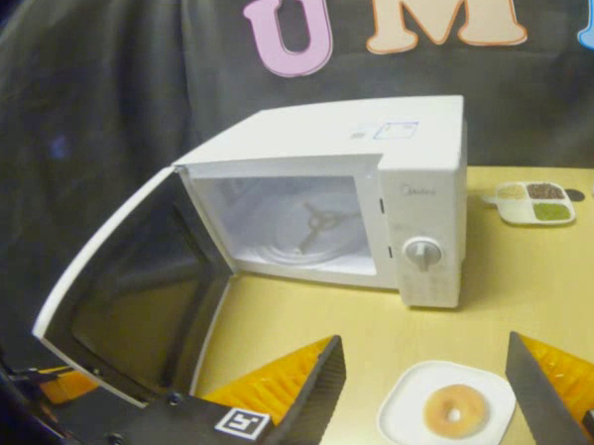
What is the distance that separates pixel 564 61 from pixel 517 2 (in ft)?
0.603

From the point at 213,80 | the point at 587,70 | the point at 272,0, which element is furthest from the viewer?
the point at 213,80

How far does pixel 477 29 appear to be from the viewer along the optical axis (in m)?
0.460

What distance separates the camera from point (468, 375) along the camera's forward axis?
0.286m

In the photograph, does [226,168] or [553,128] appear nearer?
[226,168]

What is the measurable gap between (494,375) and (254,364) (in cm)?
32.0

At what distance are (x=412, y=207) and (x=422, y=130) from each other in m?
0.118

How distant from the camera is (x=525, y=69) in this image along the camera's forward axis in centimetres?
46.1

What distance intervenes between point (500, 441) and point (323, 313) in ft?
1.034

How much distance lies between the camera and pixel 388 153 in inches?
12.01

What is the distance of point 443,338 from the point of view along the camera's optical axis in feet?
1.142

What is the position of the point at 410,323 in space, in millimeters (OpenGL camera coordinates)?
(144, -159, -391)

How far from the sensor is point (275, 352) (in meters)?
0.427

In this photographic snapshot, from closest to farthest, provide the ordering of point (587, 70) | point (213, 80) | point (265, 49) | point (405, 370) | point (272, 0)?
point (405, 370)
point (587, 70)
point (272, 0)
point (265, 49)
point (213, 80)

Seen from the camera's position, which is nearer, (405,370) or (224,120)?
(405,370)

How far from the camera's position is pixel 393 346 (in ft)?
1.211

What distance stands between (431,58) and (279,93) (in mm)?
394

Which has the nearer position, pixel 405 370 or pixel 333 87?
pixel 405 370

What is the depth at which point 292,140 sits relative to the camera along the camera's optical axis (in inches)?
16.63

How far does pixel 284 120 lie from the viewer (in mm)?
544

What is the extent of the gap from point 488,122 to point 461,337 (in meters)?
0.546

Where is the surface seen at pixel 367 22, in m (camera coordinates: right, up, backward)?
(0.109, 0.503, -0.565)

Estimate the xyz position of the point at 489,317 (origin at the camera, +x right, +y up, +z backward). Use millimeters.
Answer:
(241, -150, -342)
